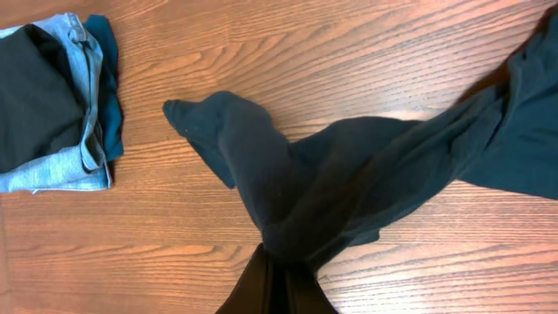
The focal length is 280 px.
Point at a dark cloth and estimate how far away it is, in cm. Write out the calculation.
Pixel: (41, 101)
Edges: (42, 30), (42, 155)
Apparent span = 155 - 30 = 125 px
Physical span ≈ 16.5 cm
Distance = focal length × physical span / apparent span = 280 × 16.5 / 125 = 37.0 cm
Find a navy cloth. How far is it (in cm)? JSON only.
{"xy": [384, 153], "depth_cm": 31.8}
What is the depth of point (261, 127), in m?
0.362
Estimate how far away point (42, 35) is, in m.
0.350
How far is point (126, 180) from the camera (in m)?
0.458
